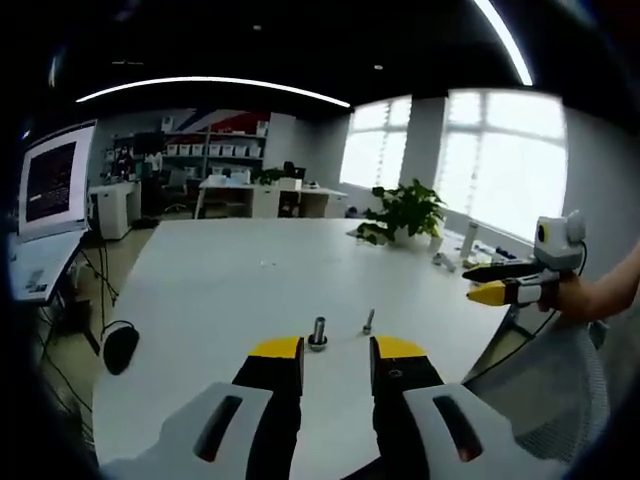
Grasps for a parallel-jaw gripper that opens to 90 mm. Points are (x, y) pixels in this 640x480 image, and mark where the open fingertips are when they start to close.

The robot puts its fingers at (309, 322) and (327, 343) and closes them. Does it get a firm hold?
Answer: Yes

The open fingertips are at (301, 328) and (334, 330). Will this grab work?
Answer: Yes

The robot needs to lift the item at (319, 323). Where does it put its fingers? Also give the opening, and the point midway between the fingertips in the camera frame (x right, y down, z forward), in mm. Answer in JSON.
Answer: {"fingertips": [[303, 329], [333, 337]], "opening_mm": 55, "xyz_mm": [-28, 160, 354]}

